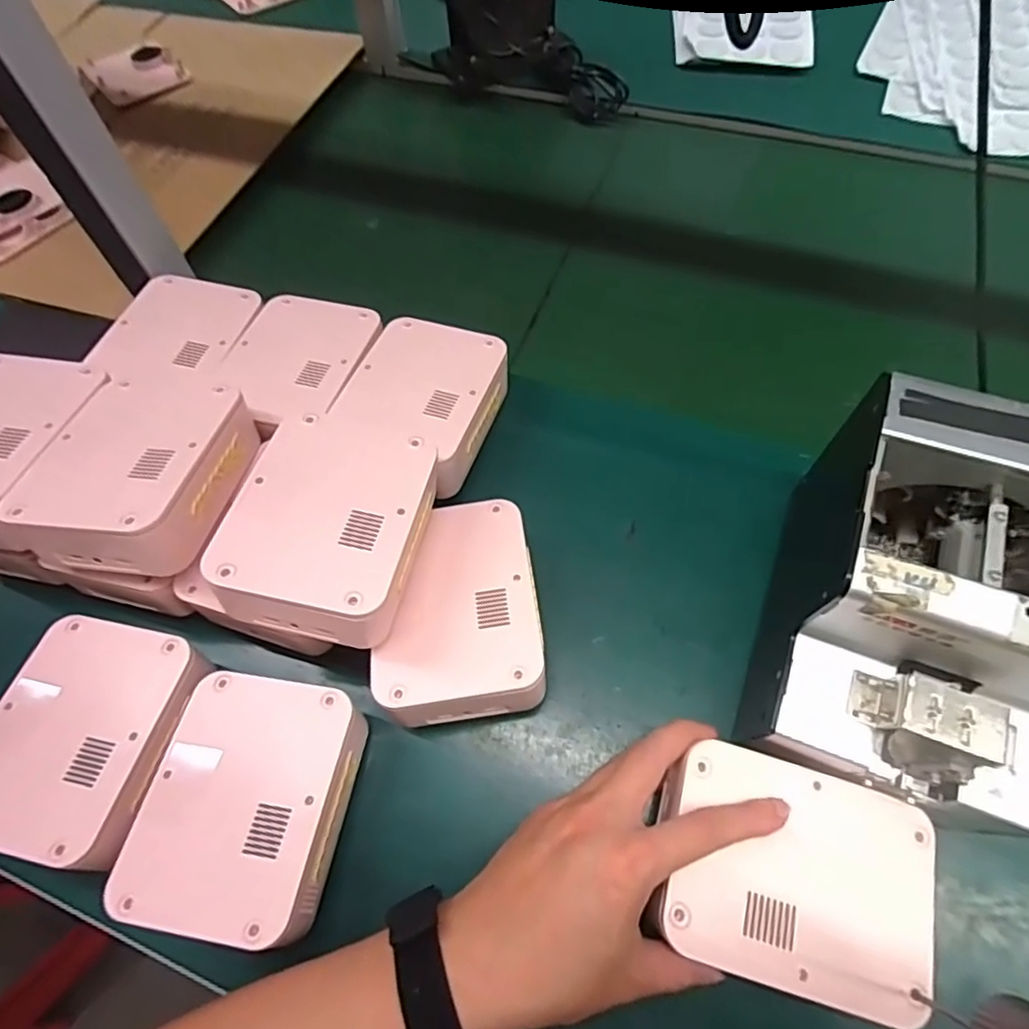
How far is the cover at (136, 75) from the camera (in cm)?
72.9
